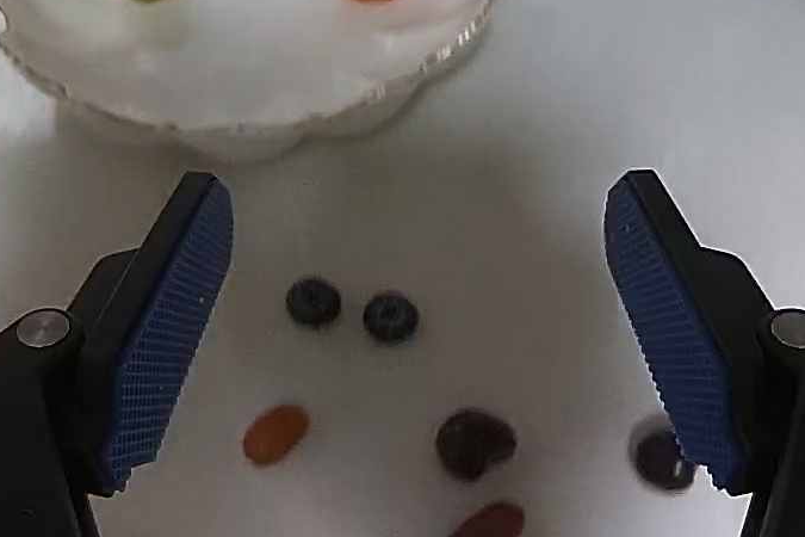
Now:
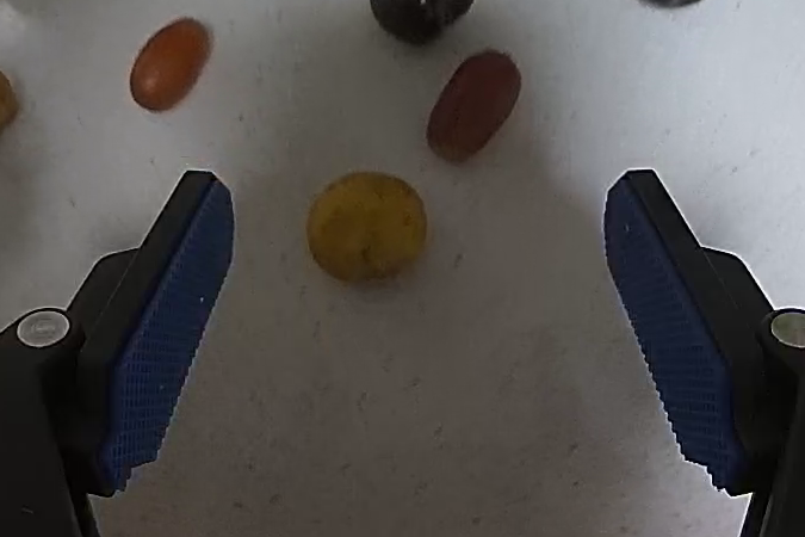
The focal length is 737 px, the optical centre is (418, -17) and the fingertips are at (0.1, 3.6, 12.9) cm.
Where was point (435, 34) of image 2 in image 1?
[476, 477]
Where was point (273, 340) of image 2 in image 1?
out of view
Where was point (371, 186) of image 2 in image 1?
out of view
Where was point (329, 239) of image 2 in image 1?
out of view
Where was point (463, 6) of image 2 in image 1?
[503, 460]
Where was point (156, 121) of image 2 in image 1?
[255, 471]
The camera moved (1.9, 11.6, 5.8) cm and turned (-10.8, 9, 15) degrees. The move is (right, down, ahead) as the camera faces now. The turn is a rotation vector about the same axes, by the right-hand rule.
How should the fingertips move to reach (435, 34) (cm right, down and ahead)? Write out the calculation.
In image 1: (476, 477)
Lens distortion: too large to triangulate
Depth ≈ 20.1 cm
Right of the camera = (x − centre x) × depth ÷ focal length = (435 − 418) × 20.1 ÷ 737 = 0.5 cm
Down from the camera = (y − centre y) × depth ÷ focal length = (34 − (-17)) × 20.1 ÷ 737 = 1.4 cm
Offset = (right, down, depth) − fingertips = (0.5, 1.4, 20.1) − (0.1, 3.6, 12.9) = (0.4, -2.2, 7.2) cm
If I closed now, would that point be between the fingertips? no
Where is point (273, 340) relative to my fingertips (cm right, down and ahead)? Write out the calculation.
In image 1: out of view, so can't triangulate
Depth ≈ 16.0 cm
Right of the camera ≈ -3.5 cm
Down from the camera ≈ 8.6 cm
Offset = (right, down, depth) − fingertips = (-3.5, 8.6, 16.0) − (0.1, 3.6, 12.9) = (-3.6, 5.0, 3.1) cm
If I closed now, would that point be between the fingertips? no
